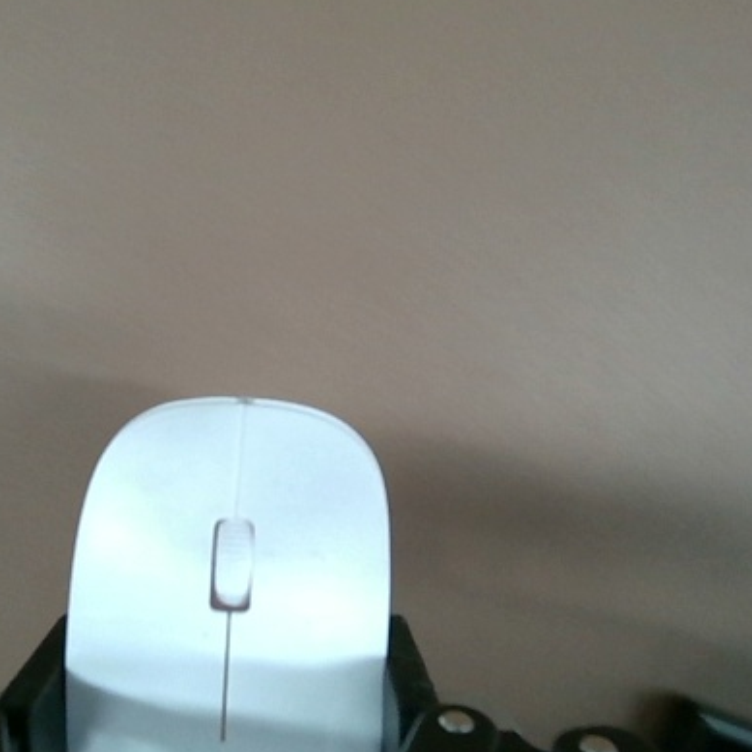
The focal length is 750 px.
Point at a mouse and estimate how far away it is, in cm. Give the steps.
Position in the image: (227, 600)
Edge pixels: (68, 626), (387, 626)
Span in the image = 387 − 68 = 319 px
Physical span ≈ 5.4 cm
Distance = focal length × physical span ÷ span in the image = 750 × 5.4 ÷ 319 = 12.7 cm
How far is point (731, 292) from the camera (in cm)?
21.9
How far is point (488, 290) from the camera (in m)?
0.218
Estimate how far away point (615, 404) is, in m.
0.221
